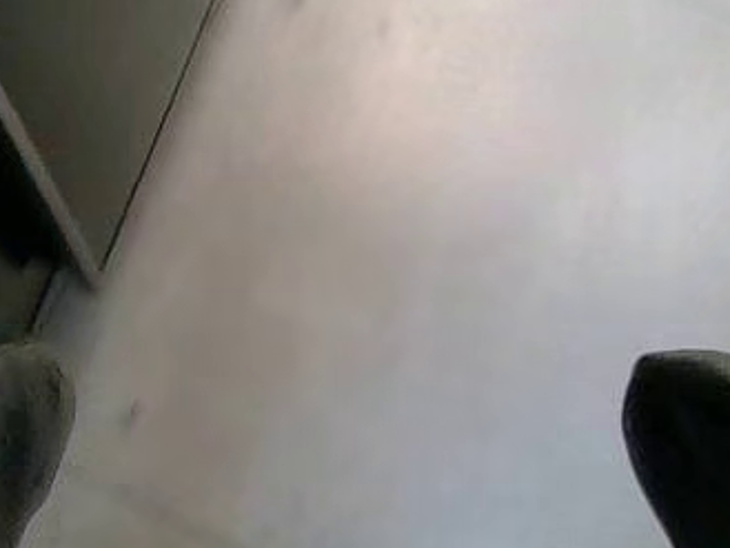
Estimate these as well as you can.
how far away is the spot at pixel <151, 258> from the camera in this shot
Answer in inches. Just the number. 25.2
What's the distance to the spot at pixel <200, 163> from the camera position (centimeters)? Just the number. 66.4
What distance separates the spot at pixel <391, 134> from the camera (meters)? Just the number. 0.692
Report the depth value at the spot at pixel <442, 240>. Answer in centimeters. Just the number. 67.1
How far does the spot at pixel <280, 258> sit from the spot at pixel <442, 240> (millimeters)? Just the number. 120
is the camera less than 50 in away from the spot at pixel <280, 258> Yes
